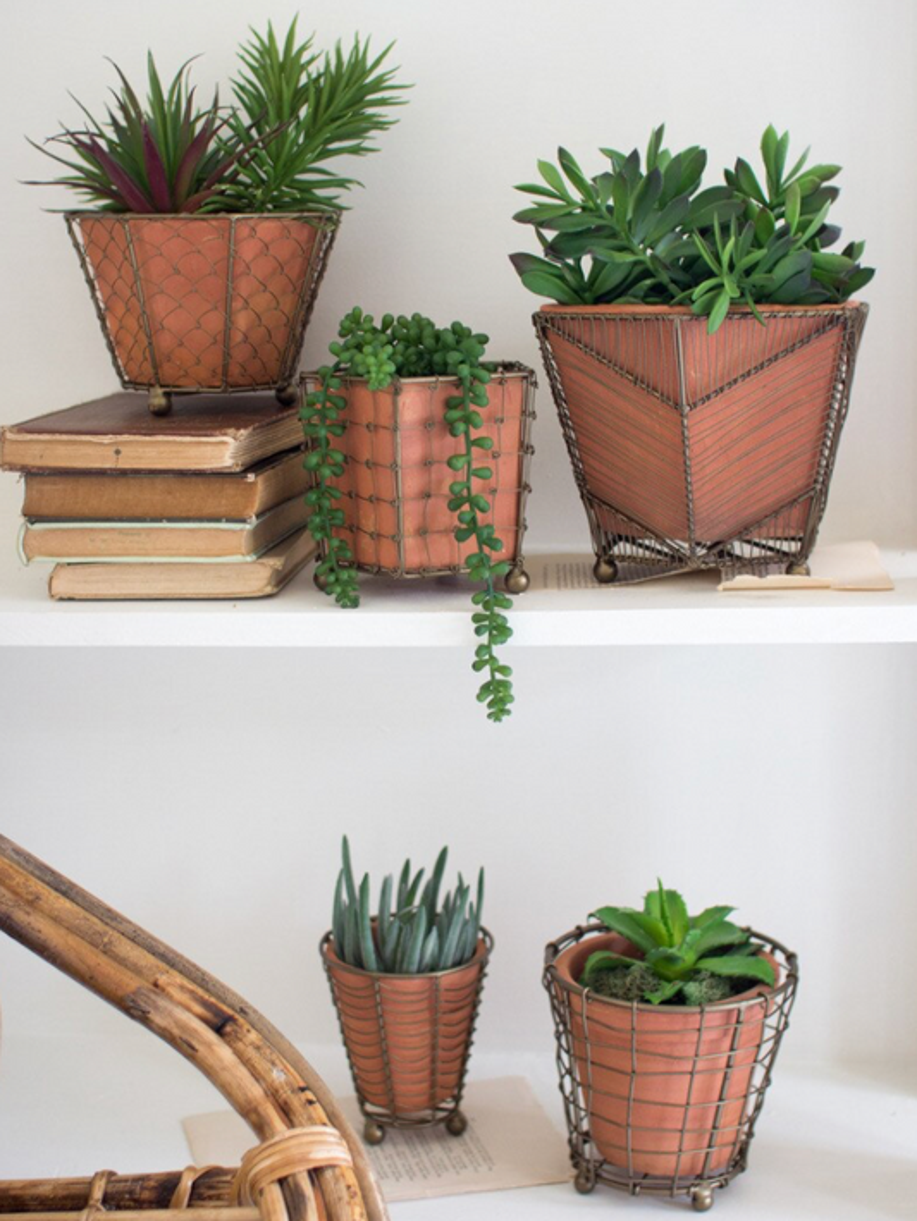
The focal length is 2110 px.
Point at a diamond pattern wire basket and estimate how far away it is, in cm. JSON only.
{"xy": [699, 430], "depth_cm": 128.1}
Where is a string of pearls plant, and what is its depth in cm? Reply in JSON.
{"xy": [467, 463], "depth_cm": 126.9}
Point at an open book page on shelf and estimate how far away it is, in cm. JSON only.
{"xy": [430, 1153], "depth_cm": 143.2}
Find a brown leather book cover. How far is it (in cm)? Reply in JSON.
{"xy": [164, 494], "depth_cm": 130.8}
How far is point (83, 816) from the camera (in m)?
1.59
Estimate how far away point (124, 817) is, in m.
1.58
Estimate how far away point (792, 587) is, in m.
1.30
